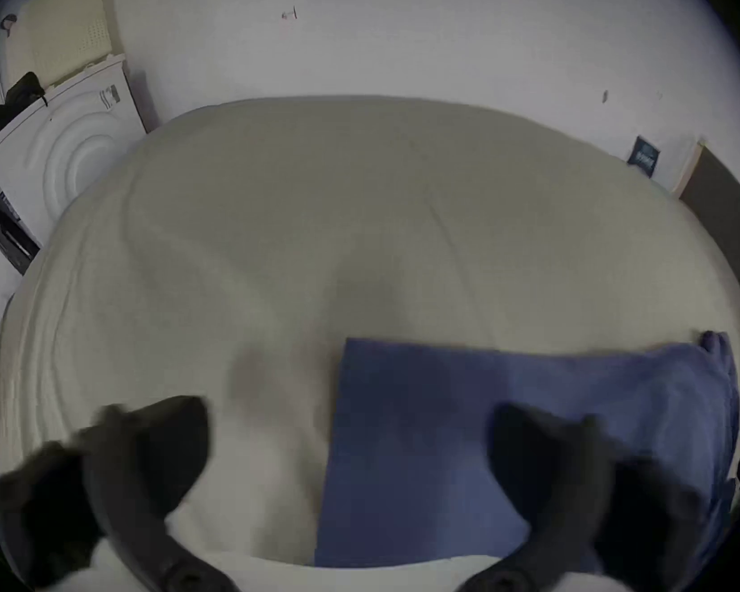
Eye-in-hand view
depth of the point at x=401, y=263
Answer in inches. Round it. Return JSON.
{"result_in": 7}

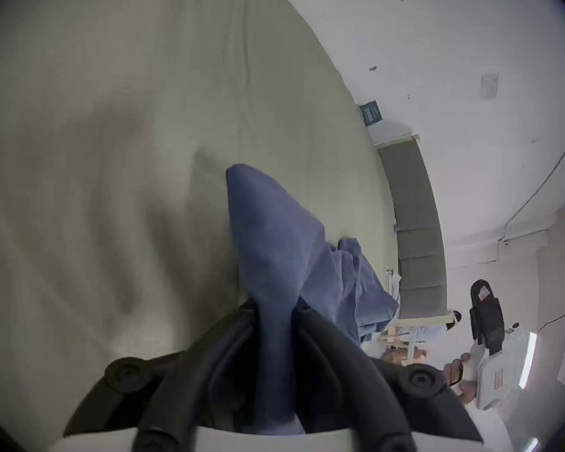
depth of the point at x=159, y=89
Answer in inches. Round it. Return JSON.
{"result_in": 4}

